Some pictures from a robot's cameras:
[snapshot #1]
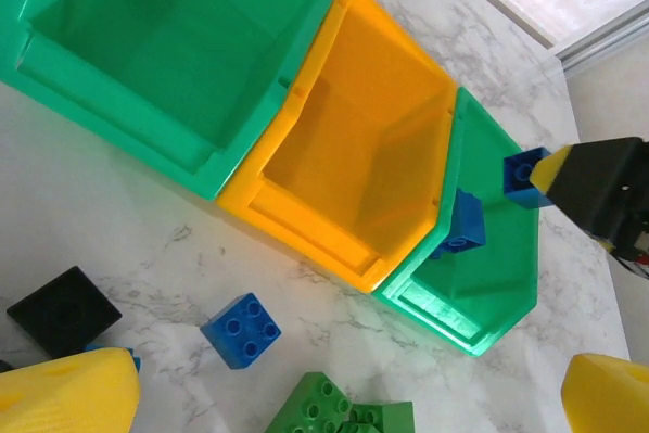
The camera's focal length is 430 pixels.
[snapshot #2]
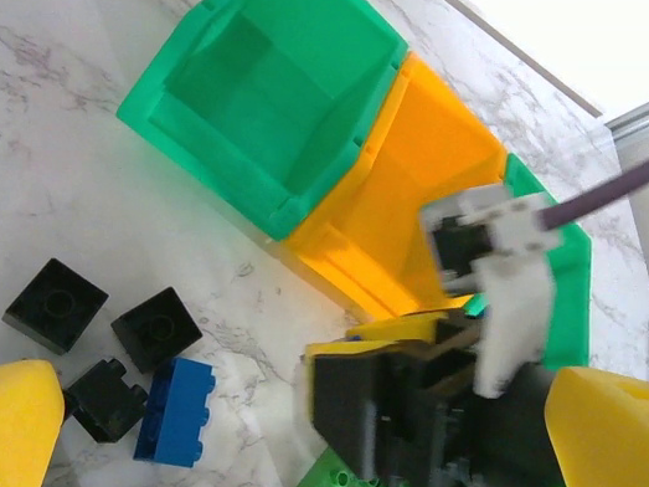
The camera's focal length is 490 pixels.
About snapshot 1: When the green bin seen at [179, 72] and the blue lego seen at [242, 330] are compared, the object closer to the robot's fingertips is the blue lego.
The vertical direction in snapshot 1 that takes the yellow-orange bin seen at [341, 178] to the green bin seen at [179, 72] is up.
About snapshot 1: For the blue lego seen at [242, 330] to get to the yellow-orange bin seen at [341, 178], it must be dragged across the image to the right.
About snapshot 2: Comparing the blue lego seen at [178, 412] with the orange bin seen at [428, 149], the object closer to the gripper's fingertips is the blue lego.
